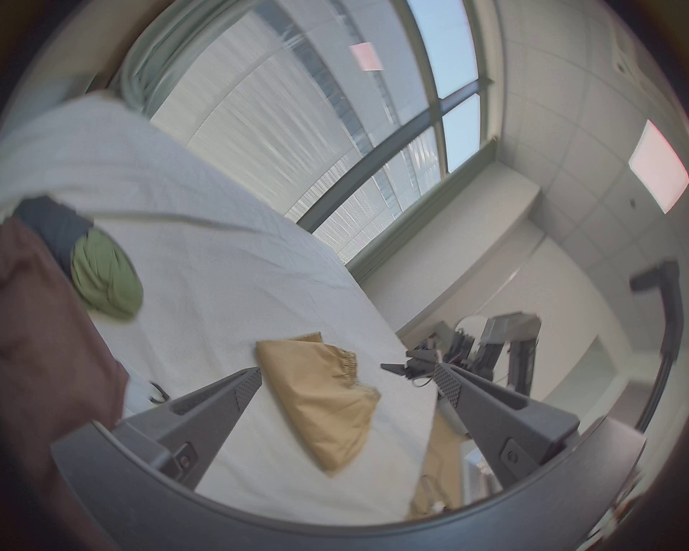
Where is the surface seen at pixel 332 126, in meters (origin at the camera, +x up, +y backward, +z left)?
(1.033, -1.071, 0.079)

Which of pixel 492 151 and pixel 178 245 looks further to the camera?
pixel 492 151

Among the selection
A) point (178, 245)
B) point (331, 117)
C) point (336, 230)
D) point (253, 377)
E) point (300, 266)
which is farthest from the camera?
point (336, 230)

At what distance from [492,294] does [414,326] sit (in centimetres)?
127.1

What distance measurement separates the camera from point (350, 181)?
141.1cm

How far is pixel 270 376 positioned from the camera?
10.87 inches

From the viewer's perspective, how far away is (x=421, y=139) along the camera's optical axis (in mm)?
1450

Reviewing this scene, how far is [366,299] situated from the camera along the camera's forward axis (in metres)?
1.34

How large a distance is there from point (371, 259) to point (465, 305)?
63.76 inches

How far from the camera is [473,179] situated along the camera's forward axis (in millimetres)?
2016

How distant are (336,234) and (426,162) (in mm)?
1253

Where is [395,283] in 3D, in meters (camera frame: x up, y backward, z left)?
(-0.090, -2.191, -0.622)

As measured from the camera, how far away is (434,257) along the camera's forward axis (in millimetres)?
2060

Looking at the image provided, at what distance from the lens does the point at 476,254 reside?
6.054 ft

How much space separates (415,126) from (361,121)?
51.4 cm

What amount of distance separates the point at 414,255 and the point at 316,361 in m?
2.06

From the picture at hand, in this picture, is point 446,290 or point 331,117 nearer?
point 331,117

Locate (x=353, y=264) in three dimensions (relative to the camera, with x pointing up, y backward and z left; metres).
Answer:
(0.118, -2.015, -0.106)

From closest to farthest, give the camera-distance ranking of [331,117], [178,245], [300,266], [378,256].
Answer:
1. [178,245]
2. [300,266]
3. [331,117]
4. [378,256]

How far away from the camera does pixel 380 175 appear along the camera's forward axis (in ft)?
5.08

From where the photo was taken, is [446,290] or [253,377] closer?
[253,377]

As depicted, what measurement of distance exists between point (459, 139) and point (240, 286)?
8.618 feet

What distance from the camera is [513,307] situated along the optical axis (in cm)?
208.1
